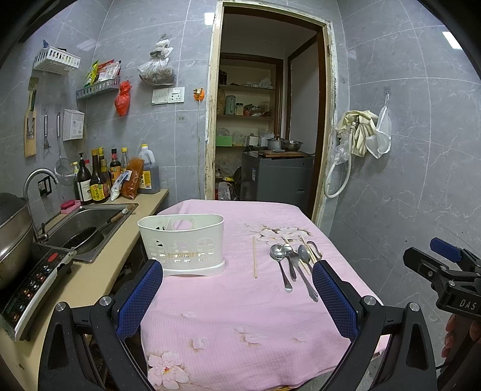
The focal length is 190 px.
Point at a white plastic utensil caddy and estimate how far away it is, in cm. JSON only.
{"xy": [182, 241], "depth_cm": 35.5}
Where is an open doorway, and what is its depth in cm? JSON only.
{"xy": [268, 120], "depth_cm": 214.7}
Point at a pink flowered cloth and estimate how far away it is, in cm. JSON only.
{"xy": [240, 316], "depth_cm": 29.0}
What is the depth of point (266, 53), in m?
1.646
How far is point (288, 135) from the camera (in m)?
1.962
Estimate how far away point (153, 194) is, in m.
0.868
